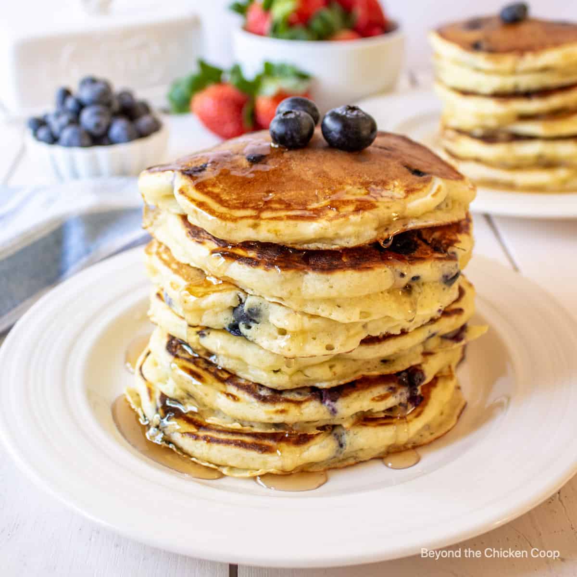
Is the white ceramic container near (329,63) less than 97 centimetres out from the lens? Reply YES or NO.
YES
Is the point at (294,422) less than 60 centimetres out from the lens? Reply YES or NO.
YES
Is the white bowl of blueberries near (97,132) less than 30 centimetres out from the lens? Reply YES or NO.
NO
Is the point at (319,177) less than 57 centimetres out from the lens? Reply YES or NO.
YES
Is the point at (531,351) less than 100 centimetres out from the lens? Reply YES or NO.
YES
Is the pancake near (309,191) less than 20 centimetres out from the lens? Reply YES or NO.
NO
